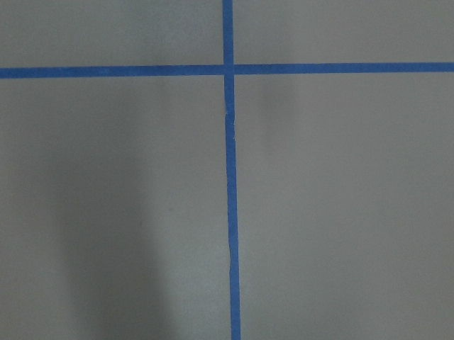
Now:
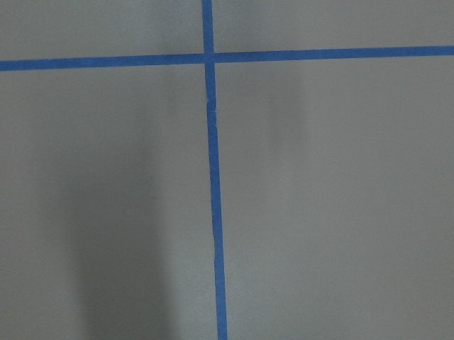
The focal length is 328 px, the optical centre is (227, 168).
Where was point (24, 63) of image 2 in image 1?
[40, 70]
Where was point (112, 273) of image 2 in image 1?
[128, 281]
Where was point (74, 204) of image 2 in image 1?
[91, 214]
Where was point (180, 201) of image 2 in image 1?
[197, 212]
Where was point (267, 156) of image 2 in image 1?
[284, 168]
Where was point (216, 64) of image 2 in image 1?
[235, 76]
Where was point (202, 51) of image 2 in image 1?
[222, 62]
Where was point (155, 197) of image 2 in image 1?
[172, 208]
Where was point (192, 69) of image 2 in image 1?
[210, 80]
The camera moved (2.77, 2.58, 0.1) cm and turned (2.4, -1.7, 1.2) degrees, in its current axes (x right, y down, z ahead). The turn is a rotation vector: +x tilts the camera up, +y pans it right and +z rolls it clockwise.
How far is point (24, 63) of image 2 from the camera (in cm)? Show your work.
Same point in image 1: (40, 70)
Lens distortion: small
Corrected for the turn = (40, 70) rotated by (-2.4, 1.7, -1.2) degrees = (53, 90)
Parallax in x = 53 - 24 = 29 px
Pixels from centre = 53 - 227 = -174 px
Depth = (focal length * move right - pixels from centre * move ahead) / parallax = (328 * 2.77 - (-174) * 0.1) / 29 = (908.56 - (-17.4)) / 29 = 925.96 / 29 = 31.9 cm
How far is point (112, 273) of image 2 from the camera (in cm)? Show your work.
Same point in image 1: (128, 281)
Lens distortion: small
Corrected for the turn = (128, 281) rotated by (-2.4, 1.7, -1.2) degrees = (140, 298)
Parallax in x = 140 - 112 = 28 px
Pixels from centre = 140 - 227 = -87 px
Depth = (focal length * move right - pixels from centre * move ahead) / parallax = (328 * 2.77 - (-87) * 0.1) / 28 = (908.56 - (-8.7)) / 28 = 917.26 / 28 = 32.8 cm
